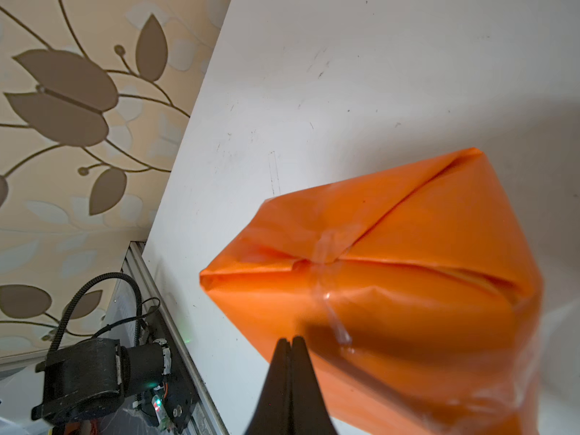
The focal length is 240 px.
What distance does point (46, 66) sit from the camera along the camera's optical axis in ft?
1.337

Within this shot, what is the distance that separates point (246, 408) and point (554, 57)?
10.54 inches

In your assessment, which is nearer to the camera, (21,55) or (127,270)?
(21,55)

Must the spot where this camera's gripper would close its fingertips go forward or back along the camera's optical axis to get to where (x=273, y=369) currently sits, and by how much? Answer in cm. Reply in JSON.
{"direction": "back", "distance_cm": 2.1}

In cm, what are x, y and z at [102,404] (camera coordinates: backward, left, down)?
(-32.8, 24.9, 23.3)

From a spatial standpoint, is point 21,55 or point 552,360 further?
point 21,55

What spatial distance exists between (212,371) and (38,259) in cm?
45.8

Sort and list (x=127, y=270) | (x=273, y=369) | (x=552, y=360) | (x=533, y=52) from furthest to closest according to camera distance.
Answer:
(x=127, y=270) > (x=533, y=52) > (x=552, y=360) > (x=273, y=369)

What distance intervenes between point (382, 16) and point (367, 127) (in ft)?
0.388

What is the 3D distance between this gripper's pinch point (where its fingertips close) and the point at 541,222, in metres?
0.184

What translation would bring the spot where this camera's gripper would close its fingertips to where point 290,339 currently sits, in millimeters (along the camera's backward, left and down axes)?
(-34, -1, 12)

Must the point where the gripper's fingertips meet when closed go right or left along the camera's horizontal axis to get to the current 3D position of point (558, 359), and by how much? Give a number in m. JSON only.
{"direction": "right", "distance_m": 0.163}

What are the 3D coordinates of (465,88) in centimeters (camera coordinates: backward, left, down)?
(-19.8, -14.5, -10.0)

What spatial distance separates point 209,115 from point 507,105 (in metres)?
0.438

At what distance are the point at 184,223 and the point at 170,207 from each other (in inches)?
3.04

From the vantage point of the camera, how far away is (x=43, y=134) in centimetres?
43.8

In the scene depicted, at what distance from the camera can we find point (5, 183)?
433 millimetres

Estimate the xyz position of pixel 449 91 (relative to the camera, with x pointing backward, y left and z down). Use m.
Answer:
(-0.206, -0.136, -0.101)

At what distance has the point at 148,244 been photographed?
0.555 metres

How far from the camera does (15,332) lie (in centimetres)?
53.4

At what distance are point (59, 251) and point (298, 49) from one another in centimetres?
61.5

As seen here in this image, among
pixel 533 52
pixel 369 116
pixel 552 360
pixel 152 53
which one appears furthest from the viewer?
pixel 152 53

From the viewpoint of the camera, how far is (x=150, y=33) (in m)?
0.478

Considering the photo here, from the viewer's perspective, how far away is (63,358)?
326mm

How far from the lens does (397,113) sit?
0.759 ft

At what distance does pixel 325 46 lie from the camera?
30.2 cm
